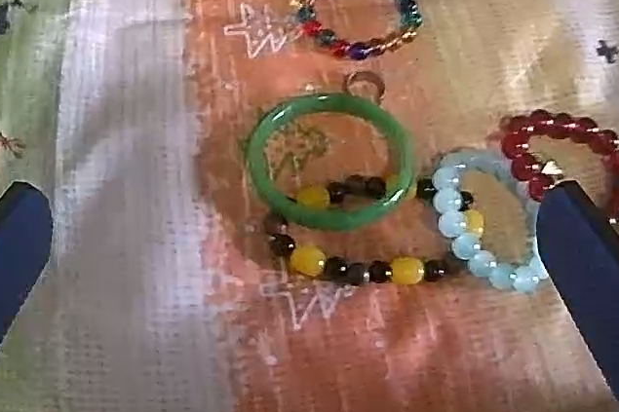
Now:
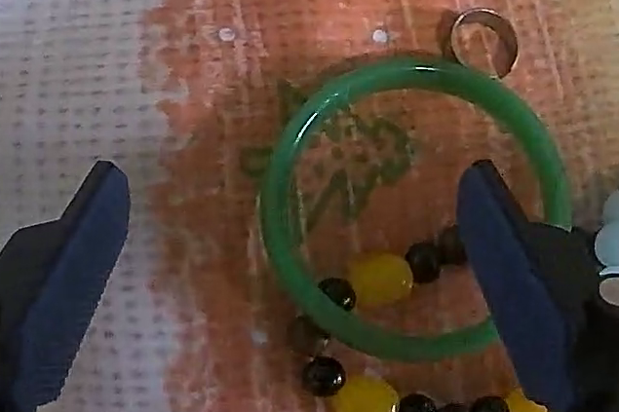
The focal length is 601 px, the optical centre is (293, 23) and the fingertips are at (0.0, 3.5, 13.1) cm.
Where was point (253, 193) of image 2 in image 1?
[243, 159]
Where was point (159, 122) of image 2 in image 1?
[196, 125]
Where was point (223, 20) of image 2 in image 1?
[227, 80]
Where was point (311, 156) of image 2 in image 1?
[273, 143]
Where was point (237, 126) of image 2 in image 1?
[235, 127]
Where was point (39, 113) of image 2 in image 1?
[132, 122]
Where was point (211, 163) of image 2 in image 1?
[223, 143]
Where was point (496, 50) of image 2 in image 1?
[374, 91]
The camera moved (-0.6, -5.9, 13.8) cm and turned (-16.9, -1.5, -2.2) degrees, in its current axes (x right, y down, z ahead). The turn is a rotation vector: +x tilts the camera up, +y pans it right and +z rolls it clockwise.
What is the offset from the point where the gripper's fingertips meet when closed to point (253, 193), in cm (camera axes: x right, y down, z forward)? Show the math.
In image 1: (243, 159)
Lens distortion: small
Corrected for the turn = (243, 159) rotated by (16.9, 1.5, 2.2) degrees = (258, -22)
Parallax in y = -22 − 193 = -215 px
Pixels from centre = -22 − 23 = -45 px
Depth = (focal length × move down − pixels from centre × move ahead) ÷ parallax = (601 × (-5.9) − (-45) × 13.8) ÷ (-215) = (-3545.9 − (-621)) ÷ (-215) = -2924.9 ÷ (-215) = 13.6 cm
Right of the camera ≈ -0.9 cm
Down from the camera ≈ 4.0 cm
From the fingertips = (right, down, depth) − fingertips = (-0.9, 4.0, 13.6) − (0.0, 3.5, 13.1) = (-0.9, 0.5, 0.5) cm
Between the fingers? yes
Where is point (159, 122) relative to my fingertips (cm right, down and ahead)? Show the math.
In image 1: (196, 125)
Lens distortion: small
Corrected for the turn = (196, 125) rotated by (16.9, 1.5, 2.2) degrees = (212, -57)
Parallax in y = -57 − 122 = -179 px
Pixels from centre = -57 − 23 = -80 px
Depth = (focal length × move down − pixels from centre × move ahead) ÷ parallax = (601 × (-5.9) − (-80) × 13.8) ÷ (-179) = (-3545.9 − (-1104)) ÷ (-179) = -2441.9 ÷ (-179) = 13.6 cm
Right of the camera ≈ -3.2 cm
Down from the camera ≈ 2.3 cm
From the fingertips = (right, down, depth) − fingertips = (-3.2, 2.3, 13.6) − (0.0, 3.5, 13.1) = (-3.2, -1.2, 0.5) cm
Between the fingers? maybe
